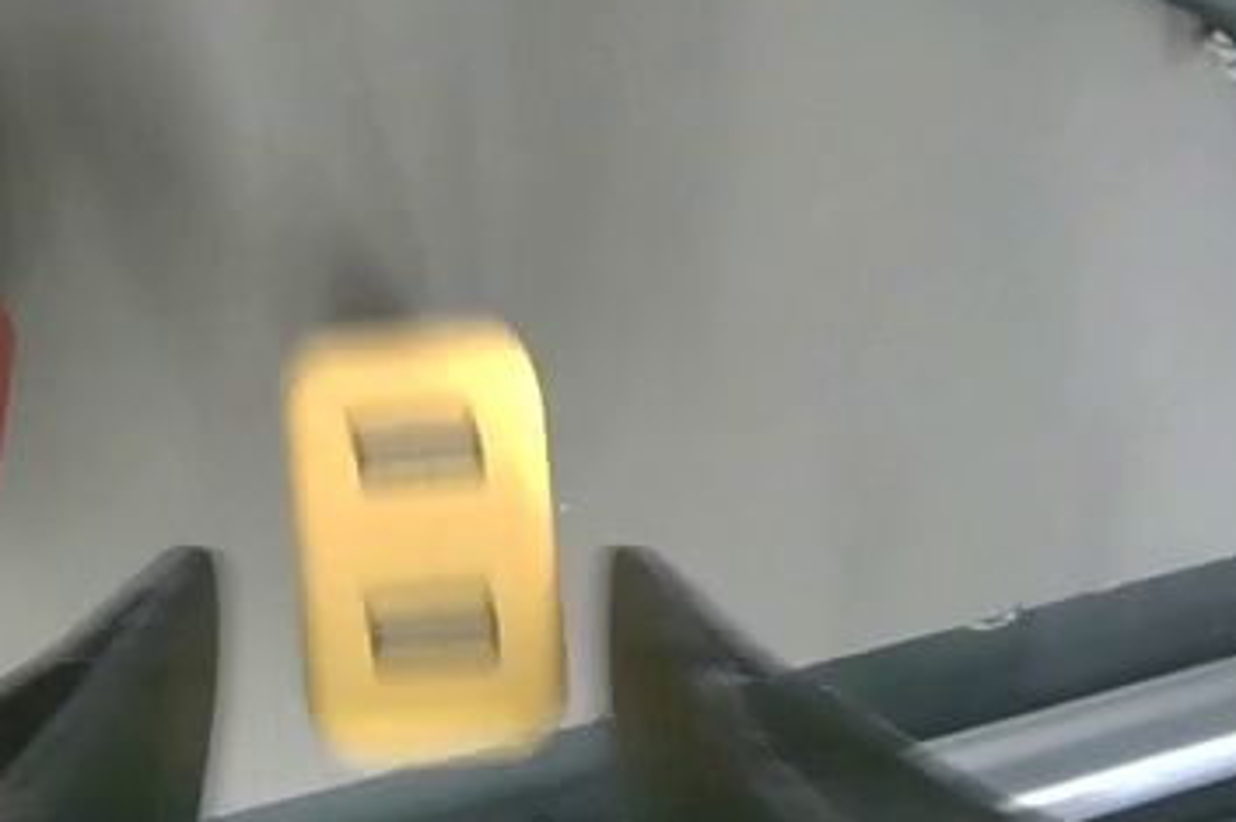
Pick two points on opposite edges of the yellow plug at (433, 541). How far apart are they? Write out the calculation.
Physical span ≈ 2.6 cm
Edges: (301, 553), (552, 532)
Span in the image = √((552 − 301)² + (553 − 532)²) = 252 px
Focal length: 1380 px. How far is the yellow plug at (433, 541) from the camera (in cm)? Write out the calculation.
Distance from the camera = focal length × physical span / span in the image = 1380 × 2.6 / 252 = 14.2 cm
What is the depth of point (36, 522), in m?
0.186
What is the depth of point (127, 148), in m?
0.170
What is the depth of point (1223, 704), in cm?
25.3
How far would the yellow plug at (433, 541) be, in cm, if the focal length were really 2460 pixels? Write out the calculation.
Distance from the camera = focal length × physical span / span in the image = 2460 × 2.6 / 252 = 25.4 cm
